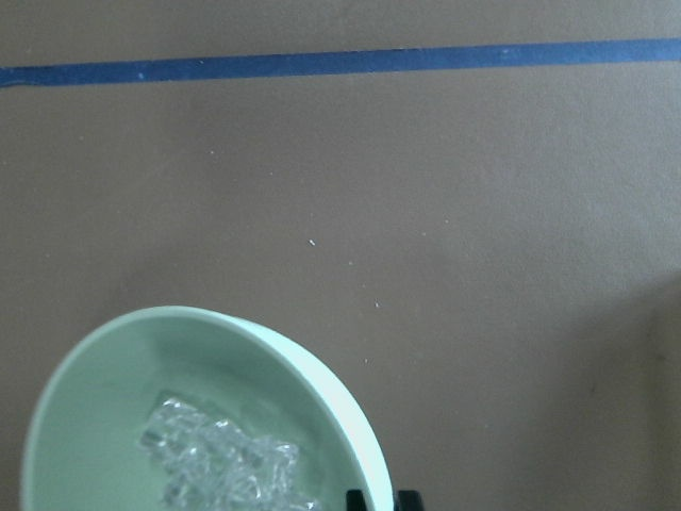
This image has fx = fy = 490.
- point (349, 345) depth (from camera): 21.7 cm
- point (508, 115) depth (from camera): 22.1 cm
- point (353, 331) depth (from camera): 21.7 cm
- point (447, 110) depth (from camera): 22.1 cm
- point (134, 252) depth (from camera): 21.8 cm
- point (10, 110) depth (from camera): 22.1 cm
